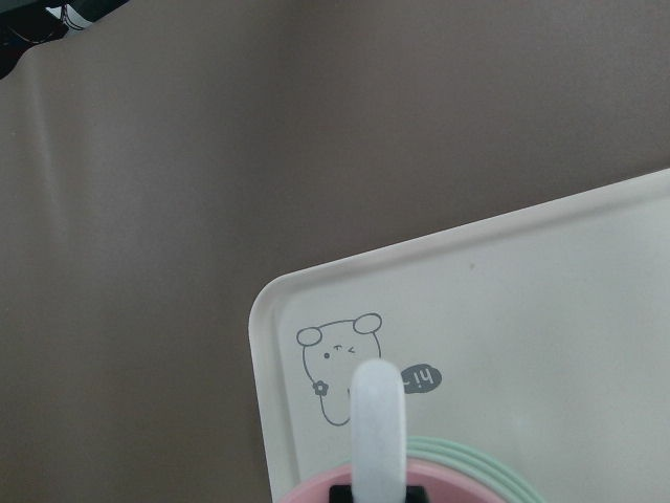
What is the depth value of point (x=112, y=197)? 41 centimetres
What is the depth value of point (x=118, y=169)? 41 centimetres
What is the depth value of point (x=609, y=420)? 24 centimetres
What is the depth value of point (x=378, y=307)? 30 centimetres
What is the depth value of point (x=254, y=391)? 33 centimetres
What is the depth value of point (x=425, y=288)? 29 centimetres
